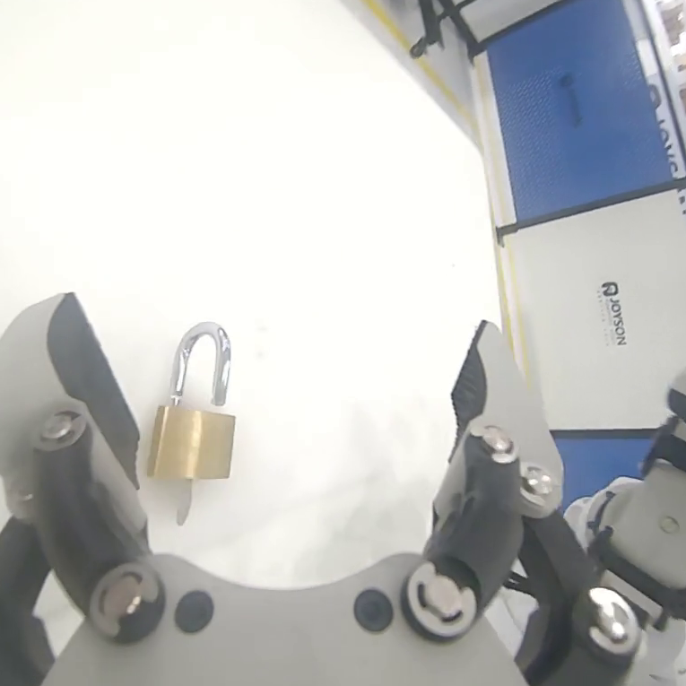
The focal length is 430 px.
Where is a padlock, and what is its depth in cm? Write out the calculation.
Pixel: (190, 440)
Edges: (155, 418), (234, 426)
Span in pixels = √((234 − 155)² + (426 − 418)²) = 79 px
Actual span ≈ 4.0 cm
Distance = focal length × actual span / span in pixels = 430 × 4.0 / 79 = 21.8 cm
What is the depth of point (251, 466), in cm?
25.4
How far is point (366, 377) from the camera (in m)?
0.361
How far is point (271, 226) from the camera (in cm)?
29.4
